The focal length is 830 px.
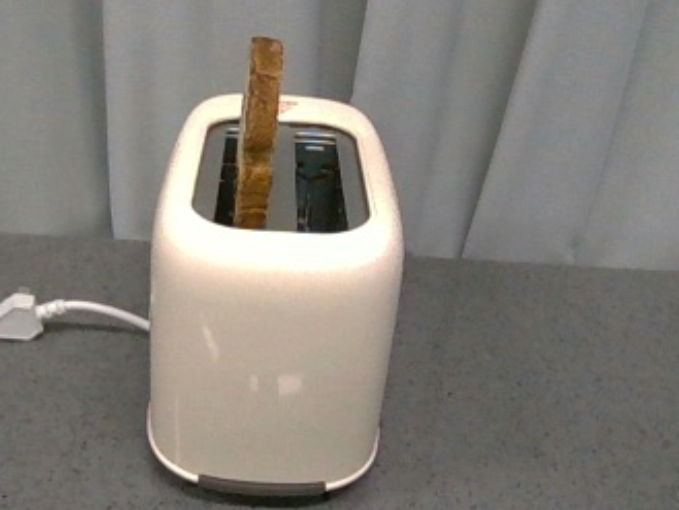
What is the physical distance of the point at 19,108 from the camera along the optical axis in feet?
2.17

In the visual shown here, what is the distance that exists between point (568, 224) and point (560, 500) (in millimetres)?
295

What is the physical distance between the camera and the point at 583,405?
0.58 meters

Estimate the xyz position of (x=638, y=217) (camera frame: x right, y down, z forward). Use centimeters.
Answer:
(25.3, -3.0, 73.3)

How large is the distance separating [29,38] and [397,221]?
36.8cm

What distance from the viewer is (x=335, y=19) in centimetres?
65.1

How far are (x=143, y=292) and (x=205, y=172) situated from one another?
8.35 inches

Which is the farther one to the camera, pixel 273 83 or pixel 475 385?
pixel 475 385

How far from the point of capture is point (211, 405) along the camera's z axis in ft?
1.40

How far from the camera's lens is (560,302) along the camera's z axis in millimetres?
695

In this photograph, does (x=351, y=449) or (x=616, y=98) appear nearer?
(x=351, y=449)

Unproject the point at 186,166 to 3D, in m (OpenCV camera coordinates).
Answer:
(-0.086, -0.050, 0.462)

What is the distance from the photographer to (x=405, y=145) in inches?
26.96

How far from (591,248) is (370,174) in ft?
1.13

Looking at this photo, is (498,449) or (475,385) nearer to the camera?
(498,449)

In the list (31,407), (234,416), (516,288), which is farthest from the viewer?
(516,288)

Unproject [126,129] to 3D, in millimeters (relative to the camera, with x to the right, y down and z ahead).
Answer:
(-174, -103, 670)

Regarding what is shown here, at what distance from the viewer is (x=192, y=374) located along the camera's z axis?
1.376 feet

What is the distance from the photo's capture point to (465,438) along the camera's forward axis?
1.748 feet

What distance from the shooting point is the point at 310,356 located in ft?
1.35

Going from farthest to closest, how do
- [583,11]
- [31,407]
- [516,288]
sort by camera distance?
[516,288] → [583,11] → [31,407]

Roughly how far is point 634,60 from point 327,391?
0.40 meters

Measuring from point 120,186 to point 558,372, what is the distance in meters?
0.38
